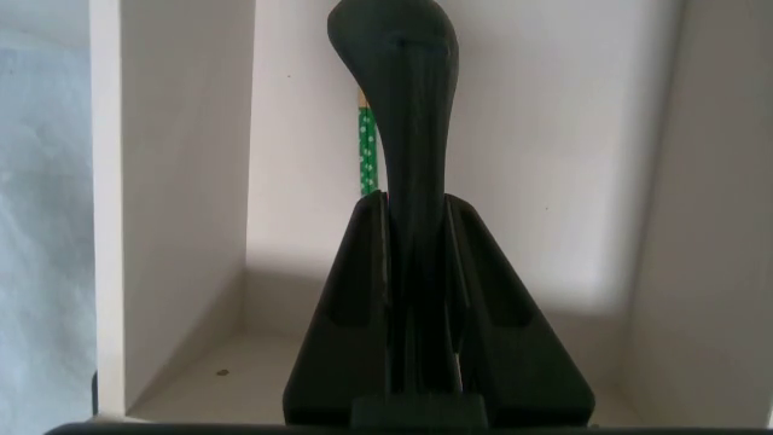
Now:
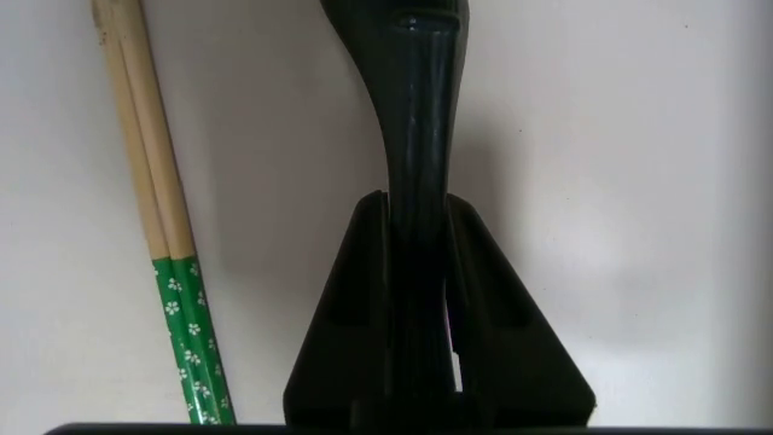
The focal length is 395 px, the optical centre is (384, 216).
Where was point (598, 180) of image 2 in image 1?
[564, 102]
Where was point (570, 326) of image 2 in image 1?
[539, 173]
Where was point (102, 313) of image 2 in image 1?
[325, 133]
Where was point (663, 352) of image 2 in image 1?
[585, 193]
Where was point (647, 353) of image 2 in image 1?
[577, 193]
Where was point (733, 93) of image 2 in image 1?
[637, 66]
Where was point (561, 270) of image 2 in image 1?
[539, 145]
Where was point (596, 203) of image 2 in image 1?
[562, 113]
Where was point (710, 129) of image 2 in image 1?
[624, 83]
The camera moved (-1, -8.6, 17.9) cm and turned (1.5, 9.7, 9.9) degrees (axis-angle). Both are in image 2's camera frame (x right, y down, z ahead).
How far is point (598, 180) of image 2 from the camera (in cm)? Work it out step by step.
Match in image 1: (564, 102)
Lens distortion: small
With the camera's turn undone = (564, 102) rotated by (-1.5, -9.7, -9.9) degrees = (468, 97)
Parallax in x = 468 − 598 = -130 px
Pixels from centre = 468 − 384 = 84 px
Depth = (focal length × move right − pixels from centre × move ahead) ÷ parallax = (395 × (-1) − 84 × 17.9) ÷ (-130) = (-395 − 1503.6) ÷ (-130) = -1898.6 ÷ (-130) = 14.6 cm
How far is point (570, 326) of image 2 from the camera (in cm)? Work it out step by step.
Match in image 1: (539, 173)
Lens distortion: small
With the camera's turn undone = (539, 173) rotated by (-1.5, -9.7, -9.9) degrees = (458, 166)
Parallax in y = 166 − 326 = -160 px
Pixels from centre = 166 − 216 = -50 px
Depth = (focal length × move down − pixels from centre × move ahead) ÷ parallax = (395 × (-8.6) − (-50) × 17.9) ÷ (-160) = (-3397 − (-895)) ÷ (-160) = -2502 ÷ (-160) = 15.6 cm
